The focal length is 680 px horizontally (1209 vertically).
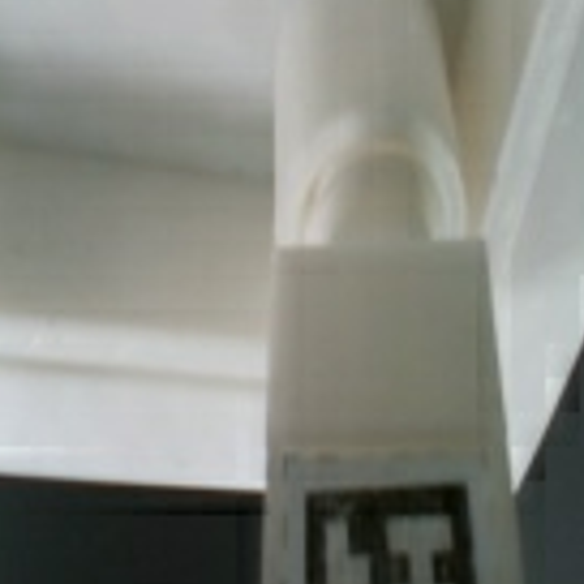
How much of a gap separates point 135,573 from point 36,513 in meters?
0.032

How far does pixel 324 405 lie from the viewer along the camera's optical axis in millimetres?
80

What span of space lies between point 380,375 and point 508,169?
0.042 metres

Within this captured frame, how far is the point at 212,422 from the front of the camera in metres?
0.139

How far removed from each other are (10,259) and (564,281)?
0.102 metres

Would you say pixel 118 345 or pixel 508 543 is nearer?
pixel 508 543

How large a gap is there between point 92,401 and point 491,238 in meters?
0.078

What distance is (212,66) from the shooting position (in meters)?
0.132

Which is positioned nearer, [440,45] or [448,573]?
[448,573]

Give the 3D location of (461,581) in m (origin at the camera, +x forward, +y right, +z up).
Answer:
(0.072, 0.018, -0.018)

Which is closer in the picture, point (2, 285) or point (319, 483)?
point (319, 483)

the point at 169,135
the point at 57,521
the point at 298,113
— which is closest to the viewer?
the point at 298,113

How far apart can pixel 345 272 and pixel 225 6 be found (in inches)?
2.14

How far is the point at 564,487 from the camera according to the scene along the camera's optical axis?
0.203 metres

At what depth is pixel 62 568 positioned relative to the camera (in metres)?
0.218

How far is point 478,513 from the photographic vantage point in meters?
0.075

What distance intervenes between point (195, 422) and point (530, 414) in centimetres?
7.0

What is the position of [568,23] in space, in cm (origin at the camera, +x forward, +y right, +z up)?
(9.7, 4.1, 2.2)

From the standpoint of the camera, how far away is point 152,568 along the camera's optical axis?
219 mm

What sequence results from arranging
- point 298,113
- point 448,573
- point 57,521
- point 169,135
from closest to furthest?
point 448,573 < point 298,113 < point 169,135 < point 57,521

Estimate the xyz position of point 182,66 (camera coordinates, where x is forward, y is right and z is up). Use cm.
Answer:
(13.2, -2.1, 2.4)

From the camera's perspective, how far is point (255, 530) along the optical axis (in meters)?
0.211

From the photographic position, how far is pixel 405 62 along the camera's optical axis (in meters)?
0.114
